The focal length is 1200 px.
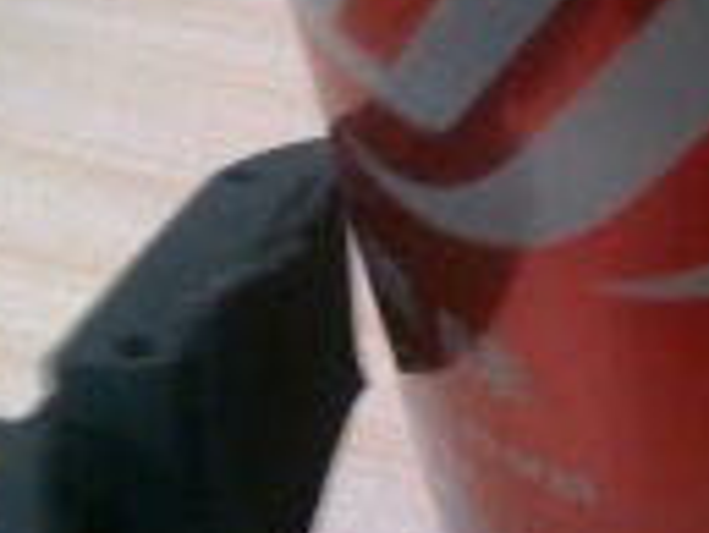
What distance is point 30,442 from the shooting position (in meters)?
0.07

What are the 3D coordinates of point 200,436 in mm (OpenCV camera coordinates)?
(-8, 10, 73)

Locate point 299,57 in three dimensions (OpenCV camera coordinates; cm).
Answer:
(-0.9, -3.7, 21.3)

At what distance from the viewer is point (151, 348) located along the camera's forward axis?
7.3cm

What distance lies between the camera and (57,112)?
21.4cm

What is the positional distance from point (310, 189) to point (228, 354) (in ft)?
0.07

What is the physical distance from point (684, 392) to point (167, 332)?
30 mm

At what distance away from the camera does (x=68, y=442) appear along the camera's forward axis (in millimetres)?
74

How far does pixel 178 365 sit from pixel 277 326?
11 millimetres

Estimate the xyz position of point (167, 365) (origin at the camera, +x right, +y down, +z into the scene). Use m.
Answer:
(-0.010, 0.005, 0.071)

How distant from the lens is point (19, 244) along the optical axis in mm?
198

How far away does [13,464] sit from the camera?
0.227 ft

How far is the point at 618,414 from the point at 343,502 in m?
0.10

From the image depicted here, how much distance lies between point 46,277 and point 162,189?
0.85 inches

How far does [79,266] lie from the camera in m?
0.19

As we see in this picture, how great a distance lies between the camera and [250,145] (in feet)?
0.66

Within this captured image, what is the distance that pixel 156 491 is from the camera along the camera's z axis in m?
0.07
